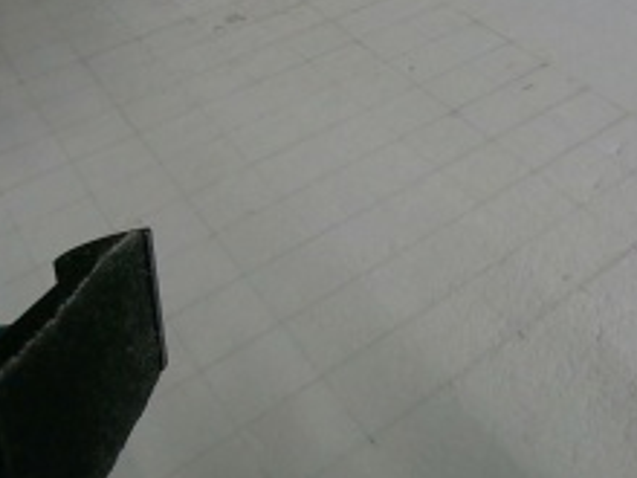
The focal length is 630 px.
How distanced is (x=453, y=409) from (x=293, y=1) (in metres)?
0.20

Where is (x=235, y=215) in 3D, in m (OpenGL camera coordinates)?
(-0.025, 0.007, -0.197)

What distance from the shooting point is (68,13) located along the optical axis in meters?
0.29

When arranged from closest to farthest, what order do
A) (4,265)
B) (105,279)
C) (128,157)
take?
(105,279)
(4,265)
(128,157)

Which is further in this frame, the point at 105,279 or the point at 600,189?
the point at 600,189

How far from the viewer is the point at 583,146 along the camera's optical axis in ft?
0.68

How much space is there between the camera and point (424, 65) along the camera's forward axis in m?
0.24

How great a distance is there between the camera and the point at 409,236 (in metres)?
0.19

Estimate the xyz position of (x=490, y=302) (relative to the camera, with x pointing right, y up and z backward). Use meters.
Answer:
(0.047, -0.017, -0.169)

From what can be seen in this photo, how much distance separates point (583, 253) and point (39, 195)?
17.1 centimetres

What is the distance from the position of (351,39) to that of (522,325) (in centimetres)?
14.5

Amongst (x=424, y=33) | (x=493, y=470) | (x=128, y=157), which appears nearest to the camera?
(x=493, y=470)

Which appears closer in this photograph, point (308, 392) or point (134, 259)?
point (134, 259)

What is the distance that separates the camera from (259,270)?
0.18 metres

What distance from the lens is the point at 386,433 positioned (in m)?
0.15

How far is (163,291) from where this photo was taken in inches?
7.09

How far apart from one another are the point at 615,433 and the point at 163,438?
106 millimetres

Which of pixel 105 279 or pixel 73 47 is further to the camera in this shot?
pixel 73 47

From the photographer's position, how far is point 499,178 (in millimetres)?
200

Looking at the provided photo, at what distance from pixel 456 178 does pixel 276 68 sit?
8.9 cm

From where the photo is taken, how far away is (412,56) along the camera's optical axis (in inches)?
9.61

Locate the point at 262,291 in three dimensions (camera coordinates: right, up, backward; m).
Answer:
(-0.016, -0.015, -0.178)

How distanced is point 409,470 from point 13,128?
0.18 metres
